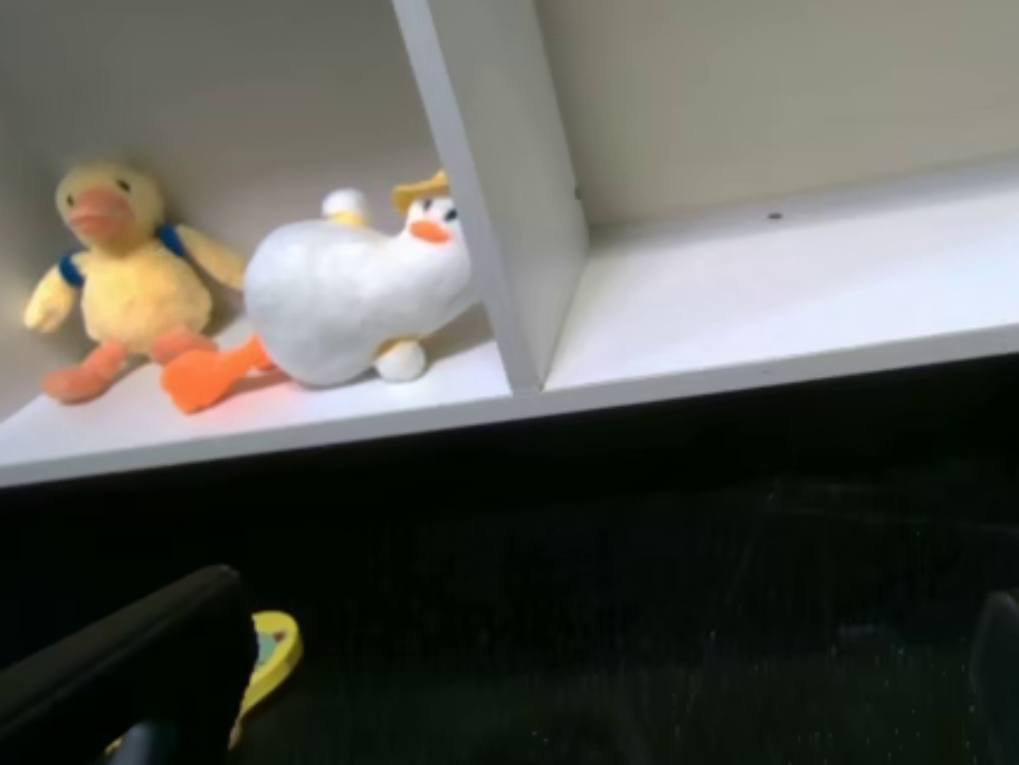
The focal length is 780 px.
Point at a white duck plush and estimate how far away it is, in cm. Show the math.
Pixel: (355, 298)
Opposite edges: (298, 222), (328, 384)
Apparent span = sqrt((328 - 298)^2 + (384 - 222)^2) = 165 px
True span ≈ 7.4 cm
Distance from the camera = focal length * true span / apparent span = 780 * 7.4 / 165 = 35.0 cm
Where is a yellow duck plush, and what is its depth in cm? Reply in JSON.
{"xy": [108, 272], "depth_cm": 42.3}
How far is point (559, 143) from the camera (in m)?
0.426
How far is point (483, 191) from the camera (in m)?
0.284
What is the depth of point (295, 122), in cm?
43.8
